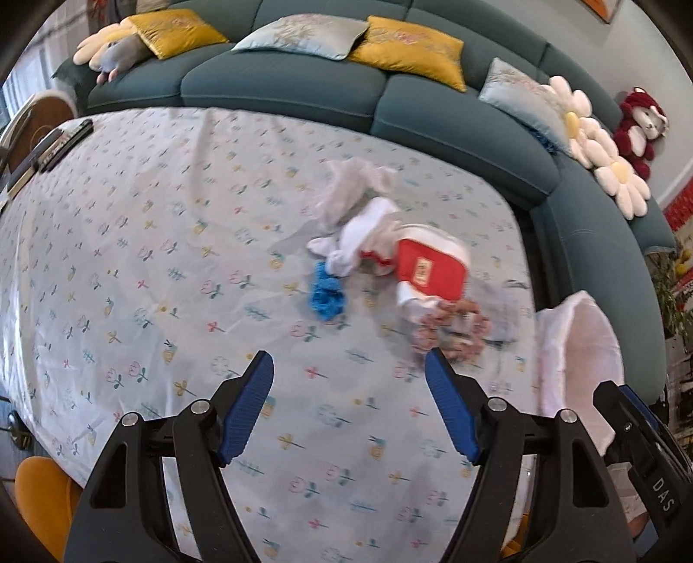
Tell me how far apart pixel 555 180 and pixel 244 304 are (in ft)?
3.403

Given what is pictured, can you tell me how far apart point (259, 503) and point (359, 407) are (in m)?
0.122

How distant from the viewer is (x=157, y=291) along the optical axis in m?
0.212

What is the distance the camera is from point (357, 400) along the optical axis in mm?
207

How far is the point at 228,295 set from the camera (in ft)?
0.748

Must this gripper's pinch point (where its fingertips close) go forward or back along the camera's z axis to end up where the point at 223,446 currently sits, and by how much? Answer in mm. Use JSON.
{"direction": "back", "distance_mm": 70}

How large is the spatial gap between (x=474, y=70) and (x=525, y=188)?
2.047 ft

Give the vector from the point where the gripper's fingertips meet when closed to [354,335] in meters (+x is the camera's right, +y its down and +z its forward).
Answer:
(0.007, 0.013, 0.103)

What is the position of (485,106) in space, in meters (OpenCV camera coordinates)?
(0.491, -0.622, 0.703)

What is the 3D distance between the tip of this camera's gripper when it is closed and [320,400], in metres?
0.097

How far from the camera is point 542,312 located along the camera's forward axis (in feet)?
1.043

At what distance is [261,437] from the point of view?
0.583ft

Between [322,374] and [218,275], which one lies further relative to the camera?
[218,275]

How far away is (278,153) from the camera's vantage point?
333 mm

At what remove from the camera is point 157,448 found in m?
0.057

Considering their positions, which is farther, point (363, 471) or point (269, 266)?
point (269, 266)

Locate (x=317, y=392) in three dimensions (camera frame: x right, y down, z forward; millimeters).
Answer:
(-24, 90, 204)

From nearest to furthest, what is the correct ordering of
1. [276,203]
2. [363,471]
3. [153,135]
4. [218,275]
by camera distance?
[363,471]
[218,275]
[276,203]
[153,135]

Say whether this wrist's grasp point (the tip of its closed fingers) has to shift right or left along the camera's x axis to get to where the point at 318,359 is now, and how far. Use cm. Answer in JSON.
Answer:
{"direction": "left", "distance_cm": 2.4}

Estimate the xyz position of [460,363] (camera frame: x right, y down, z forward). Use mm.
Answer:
(111, 80, 238)

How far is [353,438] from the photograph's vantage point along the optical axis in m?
0.191

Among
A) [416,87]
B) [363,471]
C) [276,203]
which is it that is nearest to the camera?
[363,471]

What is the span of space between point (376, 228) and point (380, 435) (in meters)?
0.181

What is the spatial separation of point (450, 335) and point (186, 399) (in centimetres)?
23.9

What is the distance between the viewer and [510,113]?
0.713 meters

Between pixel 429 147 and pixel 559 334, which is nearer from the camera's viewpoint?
pixel 559 334

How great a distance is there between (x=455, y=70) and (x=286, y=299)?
101.9cm
